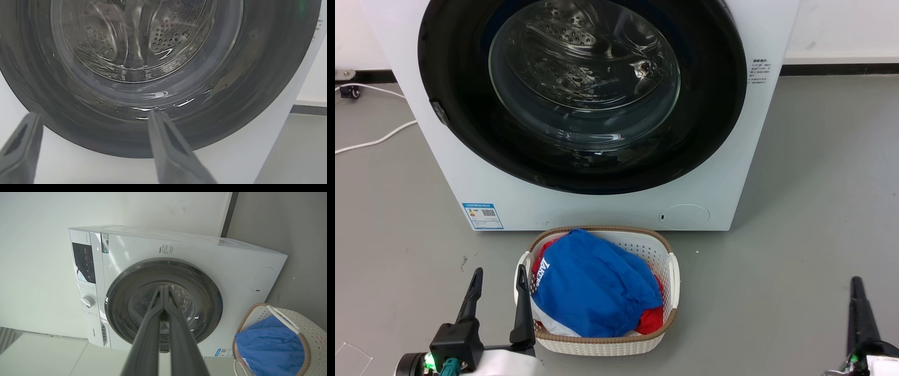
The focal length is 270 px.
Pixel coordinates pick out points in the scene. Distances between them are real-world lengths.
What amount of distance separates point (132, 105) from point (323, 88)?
108.7cm

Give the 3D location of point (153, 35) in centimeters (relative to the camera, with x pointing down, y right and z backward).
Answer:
(-10.3, -2.1, -50.4)

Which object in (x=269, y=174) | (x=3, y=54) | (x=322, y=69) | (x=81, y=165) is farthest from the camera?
(x=322, y=69)

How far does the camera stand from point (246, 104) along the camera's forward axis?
0.494 m

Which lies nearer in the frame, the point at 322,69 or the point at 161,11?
the point at 161,11

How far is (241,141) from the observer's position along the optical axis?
1.935ft

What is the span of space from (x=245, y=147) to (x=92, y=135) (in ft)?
1.042

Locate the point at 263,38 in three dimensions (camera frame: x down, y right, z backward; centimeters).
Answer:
(-8.1, 14.8, -45.6)

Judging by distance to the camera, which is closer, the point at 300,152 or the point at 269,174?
the point at 269,174

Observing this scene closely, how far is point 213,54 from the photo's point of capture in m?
0.518

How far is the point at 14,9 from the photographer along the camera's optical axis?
37.2 cm

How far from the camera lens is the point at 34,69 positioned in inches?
16.55

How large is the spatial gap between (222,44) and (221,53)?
0.014 m

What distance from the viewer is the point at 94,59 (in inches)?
19.63

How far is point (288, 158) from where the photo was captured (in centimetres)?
102.9

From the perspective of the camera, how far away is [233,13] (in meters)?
0.465

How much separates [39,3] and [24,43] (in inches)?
2.64

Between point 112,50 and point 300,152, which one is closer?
point 112,50

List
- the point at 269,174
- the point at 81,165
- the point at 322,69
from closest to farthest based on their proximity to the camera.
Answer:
1. the point at 81,165
2. the point at 269,174
3. the point at 322,69

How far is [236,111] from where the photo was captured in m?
0.498

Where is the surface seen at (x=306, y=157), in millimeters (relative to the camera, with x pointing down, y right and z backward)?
(230, 488, -1056)

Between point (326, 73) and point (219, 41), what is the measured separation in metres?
0.960

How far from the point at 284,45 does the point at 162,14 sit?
7.66 inches
